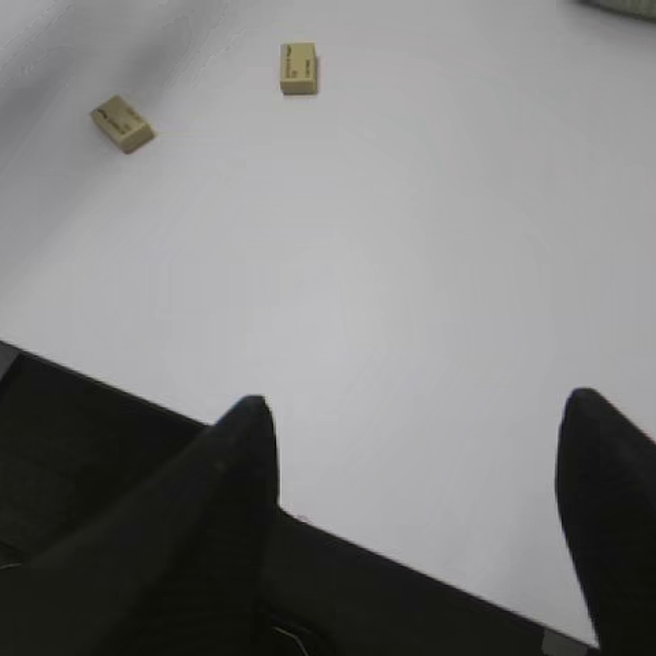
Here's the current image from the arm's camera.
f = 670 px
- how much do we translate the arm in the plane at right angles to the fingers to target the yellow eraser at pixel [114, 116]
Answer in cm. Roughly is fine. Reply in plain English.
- Centering the claw on the yellow eraser at pixel [114, 116] means moving it 18 cm left and 1 cm up.
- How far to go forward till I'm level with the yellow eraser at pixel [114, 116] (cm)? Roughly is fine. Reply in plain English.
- Moving straight along its axis, the tool tip reaches the level of the yellow eraser at pixel [114, 116] after 32 cm.
